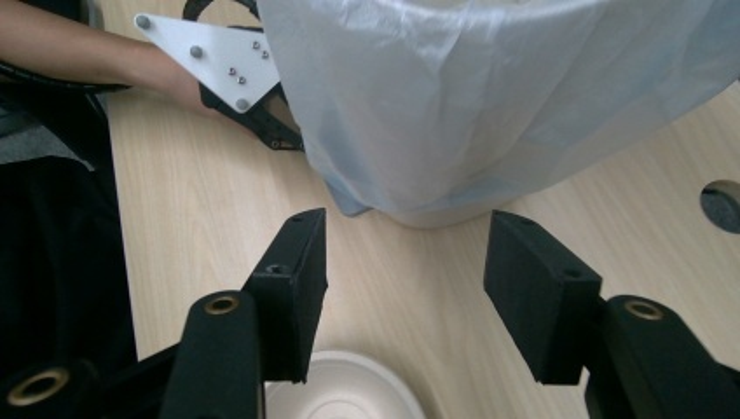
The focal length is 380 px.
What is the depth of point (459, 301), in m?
0.310
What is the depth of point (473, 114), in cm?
12.7
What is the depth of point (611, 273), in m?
0.310
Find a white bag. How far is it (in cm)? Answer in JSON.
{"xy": [489, 95], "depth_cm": 11.9}
